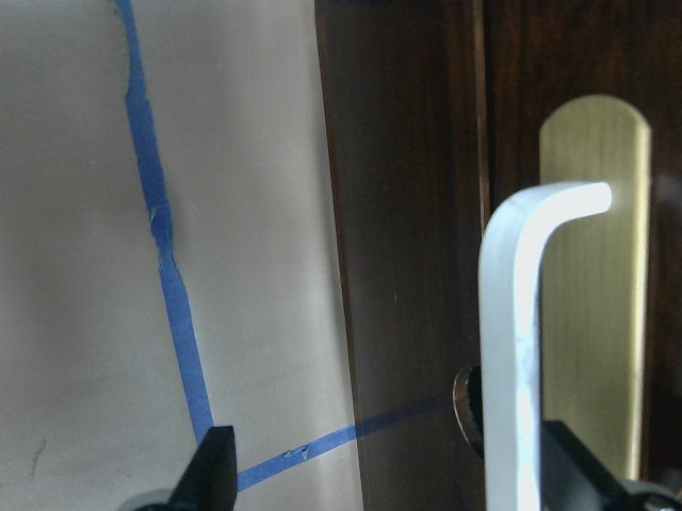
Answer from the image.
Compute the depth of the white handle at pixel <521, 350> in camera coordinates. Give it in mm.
118 mm.
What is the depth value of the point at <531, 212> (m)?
0.113 m.
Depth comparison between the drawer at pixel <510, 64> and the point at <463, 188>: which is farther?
The point at <463, 188>.
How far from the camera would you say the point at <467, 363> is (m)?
0.182 m.
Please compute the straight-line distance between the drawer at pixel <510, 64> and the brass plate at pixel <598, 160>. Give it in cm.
4.1 cm.
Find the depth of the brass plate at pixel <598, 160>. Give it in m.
0.121 m.
